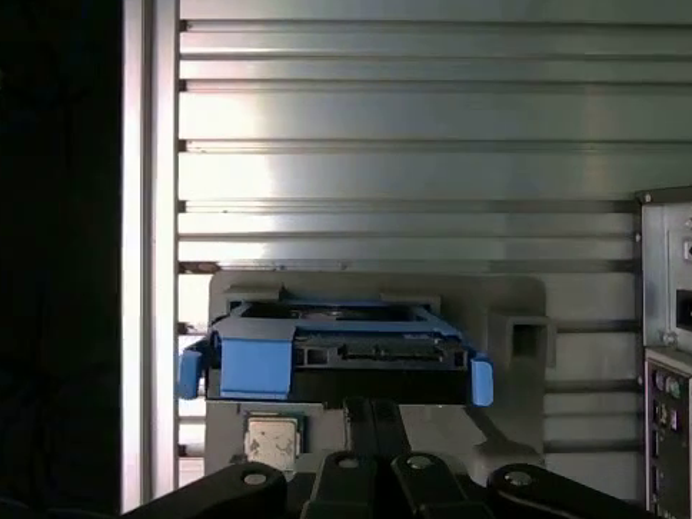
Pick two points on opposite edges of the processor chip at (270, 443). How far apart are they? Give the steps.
True span ≈ 3.3 cm
Edges: (245, 443), (299, 443)
Span in the image = 299 − 245 = 54 px
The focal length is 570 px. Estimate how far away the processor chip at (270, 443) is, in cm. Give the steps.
Distance = focal length × true span ÷ span in the image = 570 × 3.3 ÷ 54 = 34.8 cm
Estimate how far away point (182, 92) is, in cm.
36.8
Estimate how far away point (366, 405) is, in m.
0.150
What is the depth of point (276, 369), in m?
0.209
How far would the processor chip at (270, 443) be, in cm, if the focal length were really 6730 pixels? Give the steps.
Distance = focal length × true span ÷ span in the image = 6730 × 3.3 ÷ 54 = 411.3 cm
